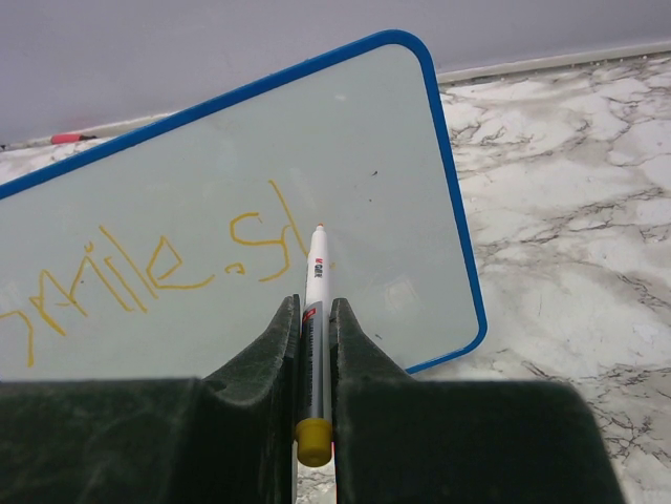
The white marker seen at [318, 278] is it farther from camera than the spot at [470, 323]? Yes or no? No.
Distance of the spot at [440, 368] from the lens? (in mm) 304 mm.
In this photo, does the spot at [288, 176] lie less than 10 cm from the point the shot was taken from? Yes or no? No.
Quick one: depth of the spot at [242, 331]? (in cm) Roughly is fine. 25 cm.
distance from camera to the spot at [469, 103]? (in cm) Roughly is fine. 47 cm.
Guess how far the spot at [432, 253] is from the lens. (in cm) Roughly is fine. 25 cm.
